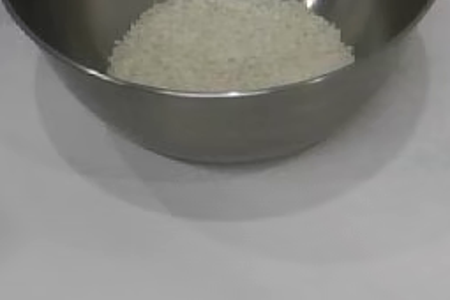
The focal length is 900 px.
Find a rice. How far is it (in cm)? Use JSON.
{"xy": [207, 39], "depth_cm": 40.5}
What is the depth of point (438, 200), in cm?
36.6
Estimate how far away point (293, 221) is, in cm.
35.8
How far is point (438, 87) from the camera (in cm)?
40.4
